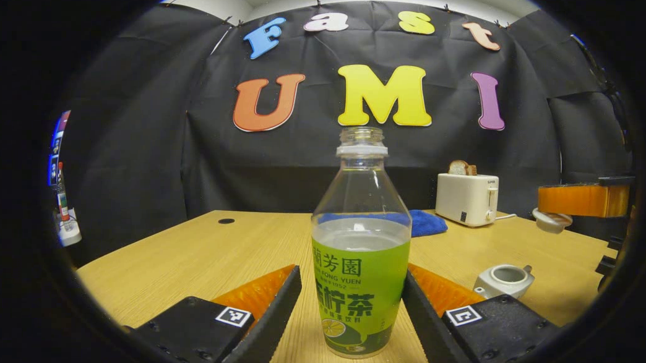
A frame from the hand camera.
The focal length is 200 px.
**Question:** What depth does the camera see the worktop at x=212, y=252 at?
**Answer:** approximately 304 mm

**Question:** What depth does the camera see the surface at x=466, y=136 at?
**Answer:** approximately 528 mm

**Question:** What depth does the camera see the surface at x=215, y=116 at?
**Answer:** approximately 655 mm

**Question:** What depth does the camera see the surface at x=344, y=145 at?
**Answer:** approximately 113 mm

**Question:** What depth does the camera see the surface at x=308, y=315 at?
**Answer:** approximately 164 mm

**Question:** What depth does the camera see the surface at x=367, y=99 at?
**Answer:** approximately 579 mm

